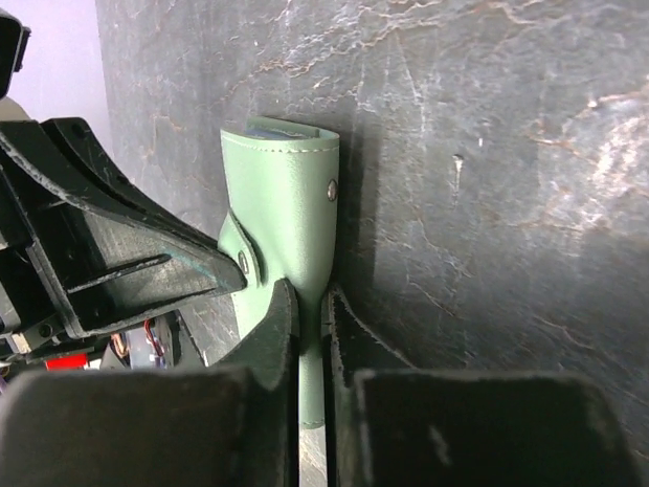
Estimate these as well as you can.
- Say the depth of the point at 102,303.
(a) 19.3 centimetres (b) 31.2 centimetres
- a
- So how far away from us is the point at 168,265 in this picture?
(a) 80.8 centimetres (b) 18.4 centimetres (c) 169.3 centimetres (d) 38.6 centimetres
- b
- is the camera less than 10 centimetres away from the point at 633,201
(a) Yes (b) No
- a
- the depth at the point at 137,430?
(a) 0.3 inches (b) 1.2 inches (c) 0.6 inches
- b
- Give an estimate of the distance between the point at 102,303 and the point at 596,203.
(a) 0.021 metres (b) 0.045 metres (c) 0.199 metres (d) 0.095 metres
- c
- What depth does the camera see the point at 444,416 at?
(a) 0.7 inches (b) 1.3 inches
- b
